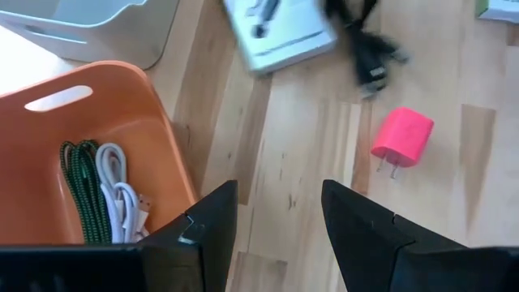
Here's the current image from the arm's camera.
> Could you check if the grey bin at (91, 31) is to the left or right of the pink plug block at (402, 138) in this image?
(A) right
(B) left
B
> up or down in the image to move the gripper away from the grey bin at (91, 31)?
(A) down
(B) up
A
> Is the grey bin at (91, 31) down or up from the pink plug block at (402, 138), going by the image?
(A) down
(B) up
B
